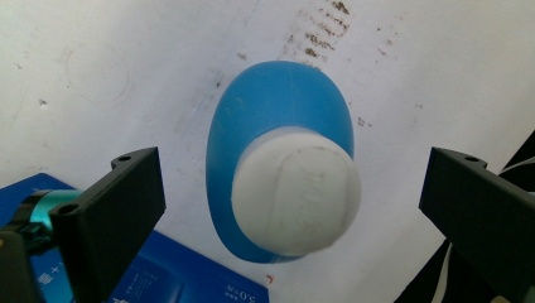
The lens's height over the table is 253 millimeters.
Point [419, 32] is 0 millimeters above the table.
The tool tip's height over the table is 147 millimeters.
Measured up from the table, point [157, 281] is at 59 millimeters.
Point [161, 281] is 56 millimeters above the table.
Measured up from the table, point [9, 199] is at 50 millimeters.
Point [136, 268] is 57 millimeters above the table.
